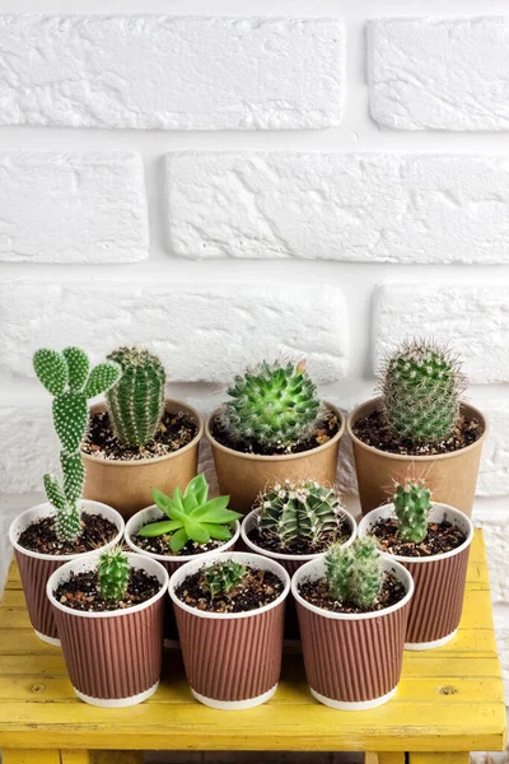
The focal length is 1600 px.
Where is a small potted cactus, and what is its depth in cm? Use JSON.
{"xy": [65, 501], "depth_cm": 89.0}
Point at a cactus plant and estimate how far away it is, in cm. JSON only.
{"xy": [69, 424], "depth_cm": 87.5}
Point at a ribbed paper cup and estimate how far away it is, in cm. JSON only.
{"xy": [232, 642], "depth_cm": 83.9}
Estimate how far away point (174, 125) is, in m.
0.929
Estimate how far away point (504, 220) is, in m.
0.946
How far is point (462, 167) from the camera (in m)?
0.931
